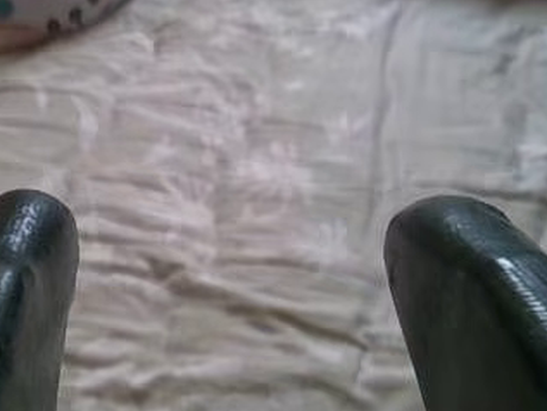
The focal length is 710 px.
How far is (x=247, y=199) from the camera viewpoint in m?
0.622

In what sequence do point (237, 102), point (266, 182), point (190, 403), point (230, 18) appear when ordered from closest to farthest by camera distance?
point (190, 403)
point (266, 182)
point (237, 102)
point (230, 18)

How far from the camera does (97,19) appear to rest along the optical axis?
2.846ft

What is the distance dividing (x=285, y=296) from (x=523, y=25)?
1.859 feet

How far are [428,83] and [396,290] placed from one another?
71.8 centimetres

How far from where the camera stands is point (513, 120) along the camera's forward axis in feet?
2.450

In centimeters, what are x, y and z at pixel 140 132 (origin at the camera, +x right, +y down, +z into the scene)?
(-13.7, -7.4, 69.3)

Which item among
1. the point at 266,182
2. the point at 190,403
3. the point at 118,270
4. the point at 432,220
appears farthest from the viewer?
the point at 266,182

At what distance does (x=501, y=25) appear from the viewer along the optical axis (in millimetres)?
907

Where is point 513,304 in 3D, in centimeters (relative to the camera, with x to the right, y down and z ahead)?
(2.4, 1.0, 7.4)

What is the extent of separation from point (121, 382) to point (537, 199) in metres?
0.403

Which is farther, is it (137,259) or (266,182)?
(266,182)

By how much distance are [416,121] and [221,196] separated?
0.236 meters

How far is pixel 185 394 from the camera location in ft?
1.493

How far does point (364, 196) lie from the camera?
636mm

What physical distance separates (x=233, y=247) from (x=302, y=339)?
10.6 centimetres

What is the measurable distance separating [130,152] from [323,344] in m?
0.284

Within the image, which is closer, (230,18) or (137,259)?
(137,259)

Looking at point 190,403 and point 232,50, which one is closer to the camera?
point 190,403

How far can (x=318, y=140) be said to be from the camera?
2.296 ft

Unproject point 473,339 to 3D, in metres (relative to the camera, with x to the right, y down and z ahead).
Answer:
(0.022, 0.015, 0.081)

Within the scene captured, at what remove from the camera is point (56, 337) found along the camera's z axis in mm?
89

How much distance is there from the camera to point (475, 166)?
680mm
